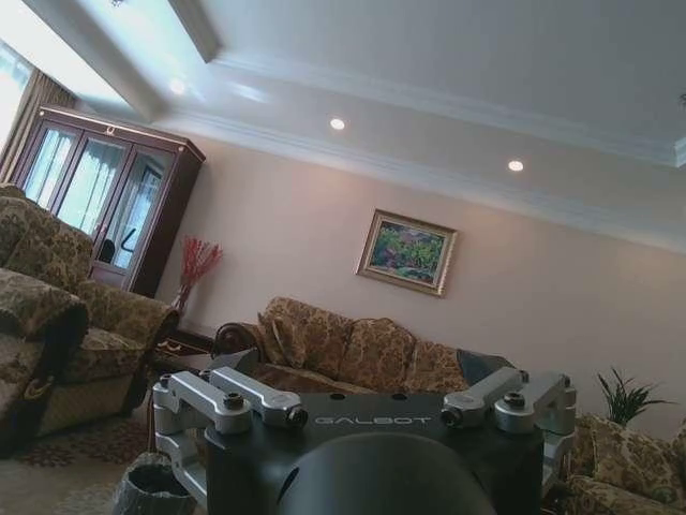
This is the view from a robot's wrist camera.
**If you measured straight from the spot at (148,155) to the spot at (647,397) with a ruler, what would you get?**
Approx. 4.77 metres.

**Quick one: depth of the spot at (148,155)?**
Approx. 3.78 metres.

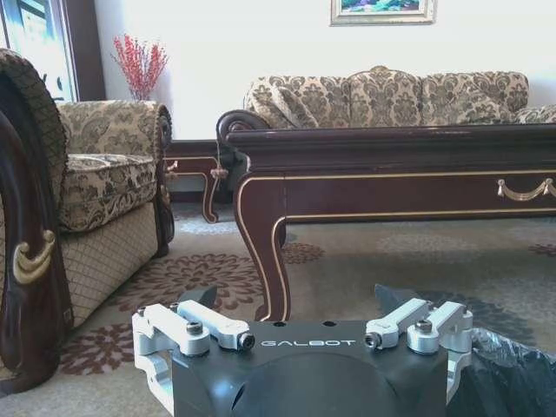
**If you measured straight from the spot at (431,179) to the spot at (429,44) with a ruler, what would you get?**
Approx. 2.37 metres.

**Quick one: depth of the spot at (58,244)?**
Approx. 0.75 metres.

